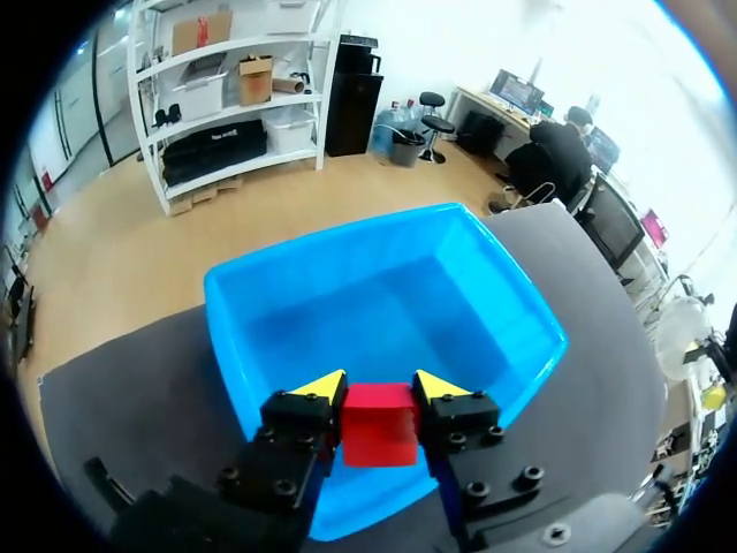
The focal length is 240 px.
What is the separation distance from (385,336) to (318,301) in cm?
6.4

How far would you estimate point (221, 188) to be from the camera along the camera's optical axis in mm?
1205

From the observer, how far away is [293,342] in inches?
6.99

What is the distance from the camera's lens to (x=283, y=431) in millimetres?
65

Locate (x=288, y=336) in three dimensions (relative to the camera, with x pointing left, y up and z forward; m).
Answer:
(0.072, -0.043, 0.178)

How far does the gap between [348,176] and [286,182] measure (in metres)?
0.422

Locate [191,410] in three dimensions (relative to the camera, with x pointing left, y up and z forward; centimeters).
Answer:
(15.2, -10.4, 13.1)

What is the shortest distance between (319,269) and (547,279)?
12.62 inches

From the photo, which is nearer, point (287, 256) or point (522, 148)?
point (287, 256)

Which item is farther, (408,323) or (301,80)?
(301,80)

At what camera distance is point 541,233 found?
37.1 cm

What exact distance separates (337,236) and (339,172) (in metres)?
1.585

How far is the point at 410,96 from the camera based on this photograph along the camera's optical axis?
1.654m

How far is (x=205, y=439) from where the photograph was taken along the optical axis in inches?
4.80

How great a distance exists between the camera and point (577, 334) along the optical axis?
25.5 cm

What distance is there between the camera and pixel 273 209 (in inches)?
48.73

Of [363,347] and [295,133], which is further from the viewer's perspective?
[295,133]

